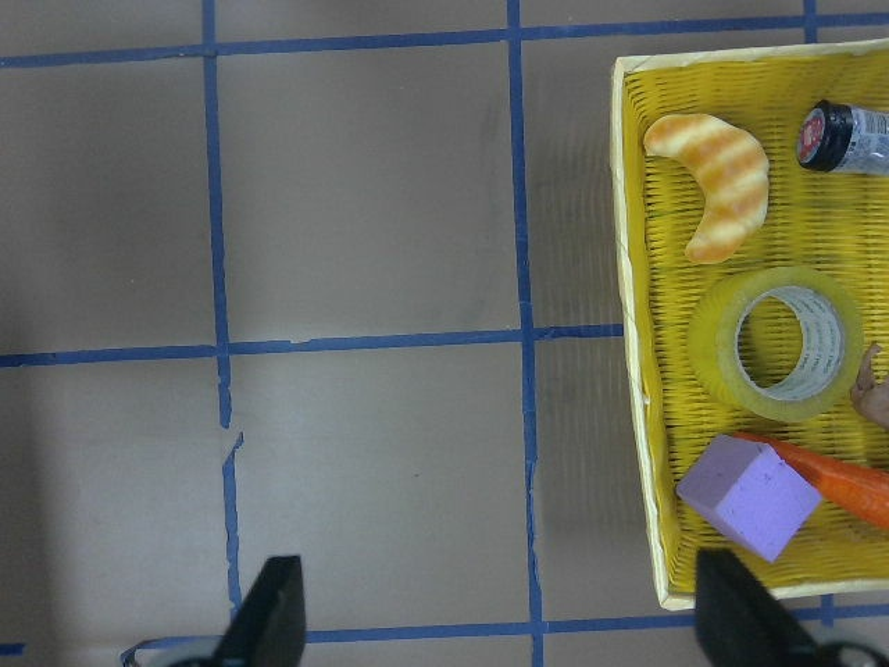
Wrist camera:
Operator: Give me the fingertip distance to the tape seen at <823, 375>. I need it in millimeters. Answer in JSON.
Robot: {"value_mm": 406}
